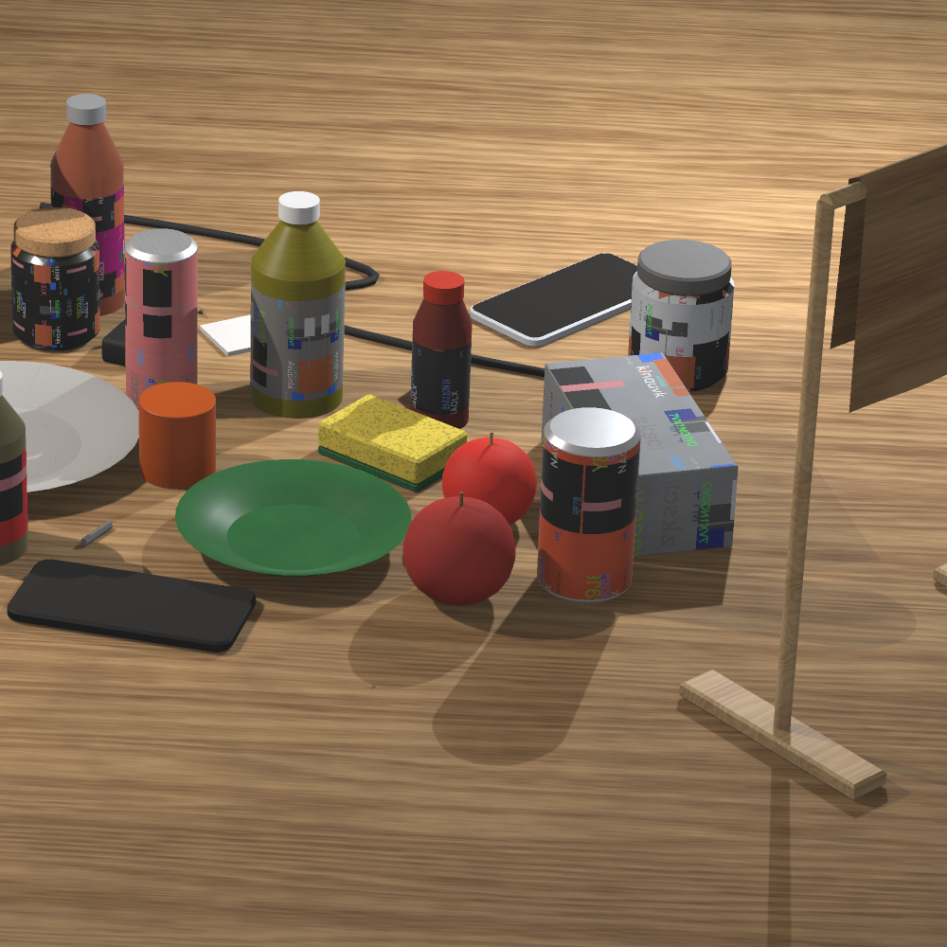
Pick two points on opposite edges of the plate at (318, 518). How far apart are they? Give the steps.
True size: about 16.4 cm
Endpoints: (175, 518), (410, 518)
Size in the image = 410 - 175 = 235 px
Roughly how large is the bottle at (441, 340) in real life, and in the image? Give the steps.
True size: about 11.2 cm
Endpoints: (439, 421), (444, 271)
Size in the image = sqrt((444 - 439)^2 + (421 - 271)^2) = 150 px
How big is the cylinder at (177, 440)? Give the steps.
True size: about 7.8 cm
Endpoints: (177, 382), (177, 488)
Size in the image = 488 - 382 = 106 px
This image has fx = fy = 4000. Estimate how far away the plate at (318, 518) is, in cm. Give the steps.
Distance from the camera = focal length * true size / size in the image = 4000 * 16.4 / 235 = 279.1 cm
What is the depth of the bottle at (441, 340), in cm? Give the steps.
Distance from the camera = focal length * true size / size in the image = 4000 * 11.2 / 150 = 298.7 cm
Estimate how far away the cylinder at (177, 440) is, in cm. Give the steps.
Distance from the camera = focal length * true size / size in the image = 4000 * 7.8 / 106 = 294.3 cm
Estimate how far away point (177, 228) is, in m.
3.246
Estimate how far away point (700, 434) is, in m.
2.835
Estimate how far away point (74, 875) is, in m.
2.445
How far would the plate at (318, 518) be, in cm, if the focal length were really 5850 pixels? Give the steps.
Distance from the camera = focal length * true size / size in the image = 5850 * 16.4 / 235 = 408.3 cm
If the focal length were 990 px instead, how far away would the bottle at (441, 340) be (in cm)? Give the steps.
Distance from the camera = focal length * true size / size in the image = 990 * 11.2 / 150 = 73.9 cm
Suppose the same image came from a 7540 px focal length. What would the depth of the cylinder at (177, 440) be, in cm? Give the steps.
Distance from the camera = focal length * true size / size in the image = 7540 * 7.8 / 106 = 554.8 cm
